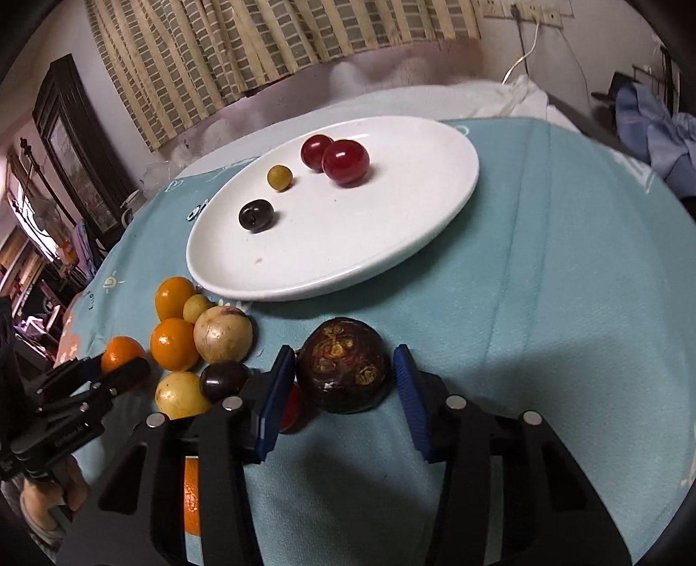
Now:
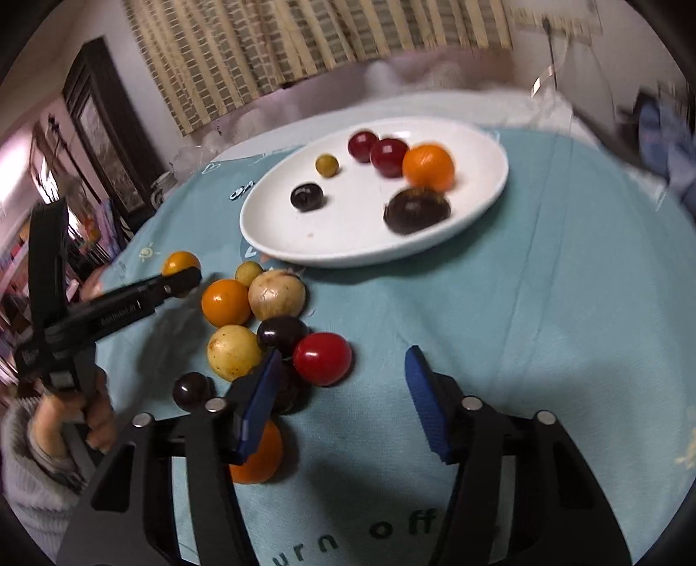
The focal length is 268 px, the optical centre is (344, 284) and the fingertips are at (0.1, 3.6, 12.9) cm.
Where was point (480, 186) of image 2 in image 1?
[448, 187]
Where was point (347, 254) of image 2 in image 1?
[296, 284]
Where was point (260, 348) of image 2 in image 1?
[205, 397]
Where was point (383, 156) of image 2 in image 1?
[335, 162]
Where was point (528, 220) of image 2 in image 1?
[506, 223]
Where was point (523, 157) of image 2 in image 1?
[496, 151]
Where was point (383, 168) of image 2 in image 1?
[337, 176]
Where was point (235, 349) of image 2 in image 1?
[180, 401]
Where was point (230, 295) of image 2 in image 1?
[175, 337]
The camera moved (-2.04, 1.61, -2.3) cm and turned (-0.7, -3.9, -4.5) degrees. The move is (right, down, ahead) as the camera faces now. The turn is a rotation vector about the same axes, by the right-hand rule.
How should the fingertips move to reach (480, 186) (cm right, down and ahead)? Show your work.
In image 1: (448, 187)
Lens distortion: too large to triangulate
Depth ≈ 18.6 cm
Right of the camera ≈ 11.0 cm
Down from the camera ≈ -7.9 cm
Offset = (right, down, depth) - fingertips = (11.0, -7.9, 18.6) - (0.1, 3.6, 12.9) = (10.9, -11.5, 5.7) cm
Would closing now pinch that exact spot? no
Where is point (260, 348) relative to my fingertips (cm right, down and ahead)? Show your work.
In image 1: (205, 397)
Lens distortion: too large to triangulate
Depth ≈ 14.8 cm
Right of the camera ≈ -4.9 cm
Down from the camera ≈ 3.7 cm
Offset = (right, down, depth) - fingertips = (-4.9, 3.7, 14.8) - (0.1, 3.6, 12.9) = (-5.0, 0.1, 1.9) cm
Would closing now pinch that exact spot? no
